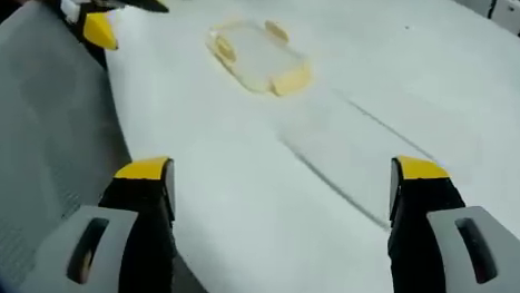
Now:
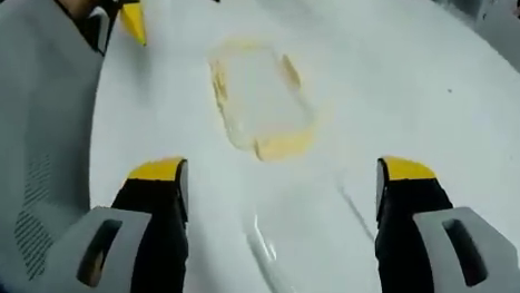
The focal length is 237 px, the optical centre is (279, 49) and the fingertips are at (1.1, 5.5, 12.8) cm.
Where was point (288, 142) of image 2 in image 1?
[295, 81]
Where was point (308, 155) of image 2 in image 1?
[314, 85]
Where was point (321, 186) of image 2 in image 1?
[333, 104]
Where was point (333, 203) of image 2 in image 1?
[347, 114]
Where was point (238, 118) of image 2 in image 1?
[248, 72]
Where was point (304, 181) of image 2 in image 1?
[319, 102]
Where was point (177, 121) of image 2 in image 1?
[196, 87]
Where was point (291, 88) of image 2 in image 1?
[280, 45]
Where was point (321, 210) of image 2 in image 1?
[340, 119]
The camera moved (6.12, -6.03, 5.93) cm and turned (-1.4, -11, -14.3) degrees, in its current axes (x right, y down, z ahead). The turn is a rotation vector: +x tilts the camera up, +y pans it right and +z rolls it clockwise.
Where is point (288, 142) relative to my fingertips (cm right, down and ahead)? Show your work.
In image 1: (295, 81)
Lens distortion: too large to triangulate
Estimated depth ≈ 25.2 cm
Right of the camera ≈ 1.0 cm
Down from the camera ≈ 10.5 cm
Offset = (right, down, depth) - fingertips = (1.0, 10.5, 25.2) - (1.1, 5.5, 12.8) = (-0.1, 5.0, 12.4) cm
Would the fingertips close on that exact spot? no
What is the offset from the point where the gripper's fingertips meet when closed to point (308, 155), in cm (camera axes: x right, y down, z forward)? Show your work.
In image 1: (314, 85)
Lens distortion: too large to triangulate
Estimated depth ≈ 24.5 cm
Right of the camera ≈ 3.3 cm
Down from the camera ≈ 11.9 cm
Offset = (right, down, depth) - fingertips = (3.3, 11.9, 24.5) - (1.1, 5.5, 12.8) = (2.2, 6.4, 11.7) cm
Would the fingertips close on that exact spot? no
